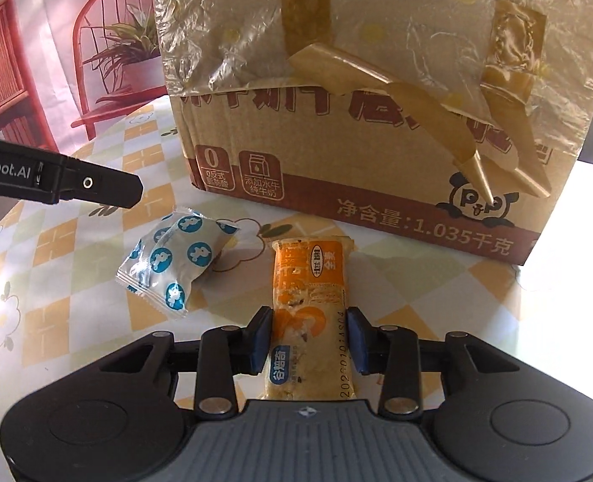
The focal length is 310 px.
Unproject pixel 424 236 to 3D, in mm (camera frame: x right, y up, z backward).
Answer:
(89, 3, -209)

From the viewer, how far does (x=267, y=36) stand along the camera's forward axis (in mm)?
153

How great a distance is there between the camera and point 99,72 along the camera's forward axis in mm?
600

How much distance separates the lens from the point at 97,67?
0.588 meters

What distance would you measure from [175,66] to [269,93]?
0.078 m

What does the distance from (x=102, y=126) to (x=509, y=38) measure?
2.919ft

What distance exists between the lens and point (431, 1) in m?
0.108

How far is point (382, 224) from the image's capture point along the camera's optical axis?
0.714 feet

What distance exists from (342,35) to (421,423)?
0.549ft

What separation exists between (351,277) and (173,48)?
20.2 cm

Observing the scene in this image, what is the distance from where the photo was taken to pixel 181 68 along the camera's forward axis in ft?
0.624

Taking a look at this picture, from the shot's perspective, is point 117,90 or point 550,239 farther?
point 117,90

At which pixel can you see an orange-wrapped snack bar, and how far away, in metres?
[308,318], 0.127 metres

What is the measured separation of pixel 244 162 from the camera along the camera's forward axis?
23.1cm

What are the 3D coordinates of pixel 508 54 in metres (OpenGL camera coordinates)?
(0.102, 0.090, -0.107)

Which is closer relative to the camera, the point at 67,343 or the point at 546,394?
the point at 546,394

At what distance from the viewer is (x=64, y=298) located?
200mm
